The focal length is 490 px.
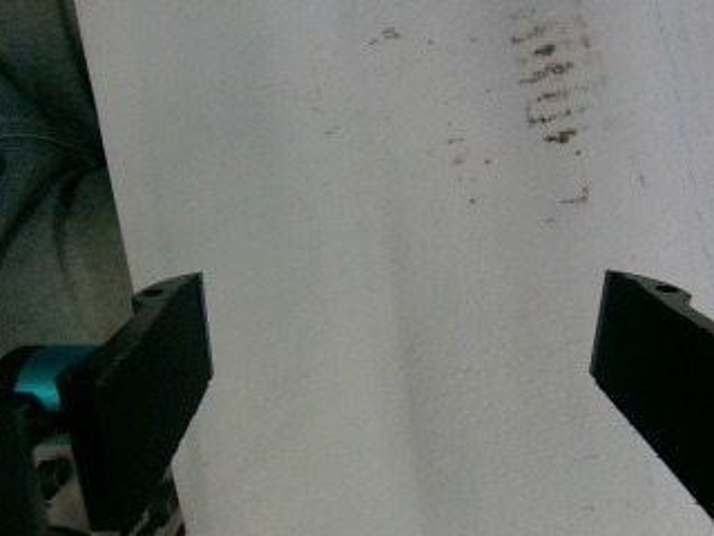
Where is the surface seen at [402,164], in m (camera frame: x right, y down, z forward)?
(0.024, -0.055, 0.257)

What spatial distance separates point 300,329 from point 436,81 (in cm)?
15.0

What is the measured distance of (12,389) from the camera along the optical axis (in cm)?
6.9

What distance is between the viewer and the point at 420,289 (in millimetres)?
259

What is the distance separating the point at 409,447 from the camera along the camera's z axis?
0.856 feet

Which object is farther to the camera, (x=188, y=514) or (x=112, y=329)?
(x=112, y=329)

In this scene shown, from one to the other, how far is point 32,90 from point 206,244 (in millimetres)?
253

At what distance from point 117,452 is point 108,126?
0.799ft

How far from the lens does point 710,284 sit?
0.832ft

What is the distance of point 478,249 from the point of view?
0.257 metres

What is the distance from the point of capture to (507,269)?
25.7 centimetres

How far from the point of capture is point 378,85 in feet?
0.841

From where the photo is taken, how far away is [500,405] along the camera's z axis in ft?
0.849

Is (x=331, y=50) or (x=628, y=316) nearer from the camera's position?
(x=628, y=316)

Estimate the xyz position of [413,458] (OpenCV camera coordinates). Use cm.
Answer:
(3.1, 10.3, 26.1)

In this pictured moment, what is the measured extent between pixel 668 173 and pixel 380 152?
150mm

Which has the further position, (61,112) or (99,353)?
(61,112)

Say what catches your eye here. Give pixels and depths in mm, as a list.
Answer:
- bare sheet [413, 224]: 258 mm
